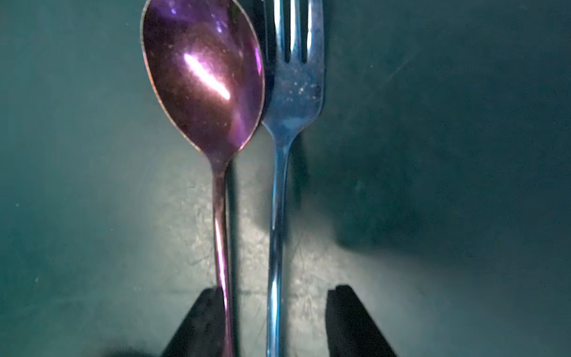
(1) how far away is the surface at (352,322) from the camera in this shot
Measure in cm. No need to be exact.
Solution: 8
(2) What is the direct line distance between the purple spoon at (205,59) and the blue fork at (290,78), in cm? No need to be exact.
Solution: 3
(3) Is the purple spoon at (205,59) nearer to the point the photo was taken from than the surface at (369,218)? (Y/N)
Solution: Y
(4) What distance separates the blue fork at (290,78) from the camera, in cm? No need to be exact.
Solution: 10
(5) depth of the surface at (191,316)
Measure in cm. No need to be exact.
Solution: 8
